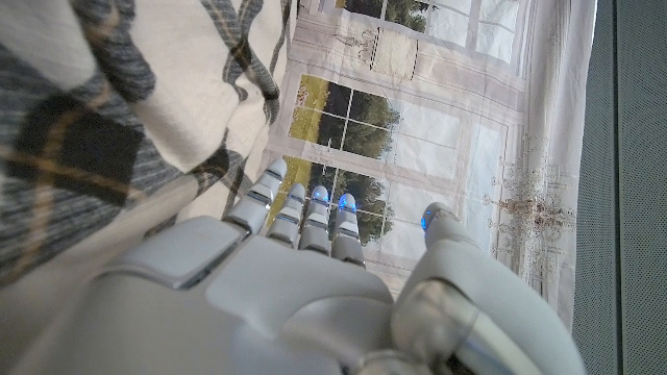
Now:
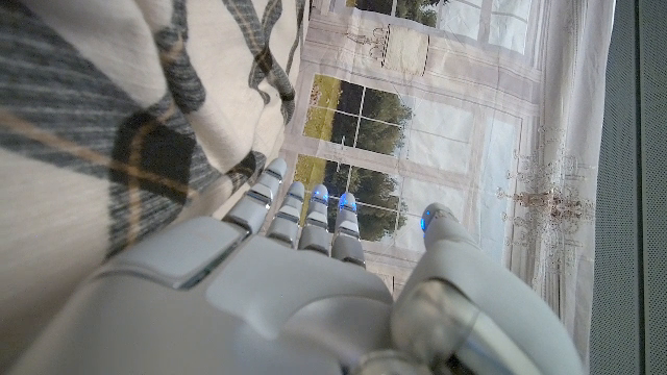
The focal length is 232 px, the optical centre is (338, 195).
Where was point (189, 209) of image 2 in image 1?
[132, 212]
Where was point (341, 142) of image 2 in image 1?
[327, 144]
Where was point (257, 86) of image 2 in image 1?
[234, 82]
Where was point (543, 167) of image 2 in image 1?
[527, 174]
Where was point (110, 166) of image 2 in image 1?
[11, 157]
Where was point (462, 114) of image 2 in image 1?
[449, 119]
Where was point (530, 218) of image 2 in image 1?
[515, 225]
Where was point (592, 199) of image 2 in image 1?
[573, 207]
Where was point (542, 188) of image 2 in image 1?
[526, 195]
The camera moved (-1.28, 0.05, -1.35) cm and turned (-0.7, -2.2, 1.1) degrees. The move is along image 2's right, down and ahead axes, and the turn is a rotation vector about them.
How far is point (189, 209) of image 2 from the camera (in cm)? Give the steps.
Same point in image 1: (132, 212)
Lens distortion: small
With the camera's turn undone = (132, 212) rotated by (0.7, 2.2, -1.1) degrees = (148, 212)
Disparity in x = 148 - 189 = -41 px
Pixels from centre = 148 - 338 = -190 px
Depth = (focal length * move right - pixels from centre * move ahead) / disparity = (232 * (-1.28) - (-190) * (-1.35)) / (-41) = (-296.96 - 256.5) / (-41) = -553.46 / (-41) = 13.5 cm
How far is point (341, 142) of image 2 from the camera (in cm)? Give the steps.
Same point in image 1: (327, 144)
Lens distortion: small
With the camera's turn undone = (327, 144) rotated by (0.7, 2.2, -1.1) degrees = (335, 141)
Disparity in x = 335 - 341 = -6 px, too small to triangulate
Depth ≈ 55.1 cm
